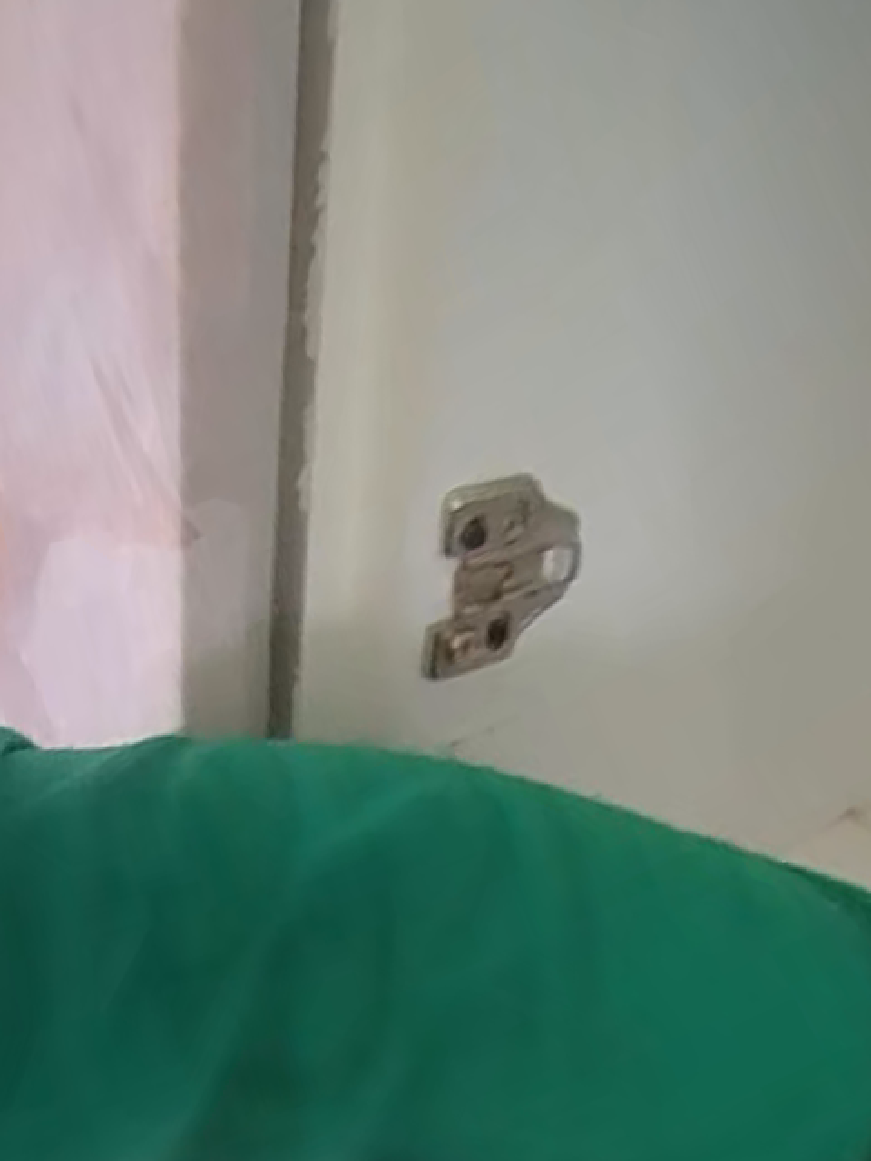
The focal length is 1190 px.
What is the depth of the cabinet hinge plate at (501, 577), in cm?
31.5
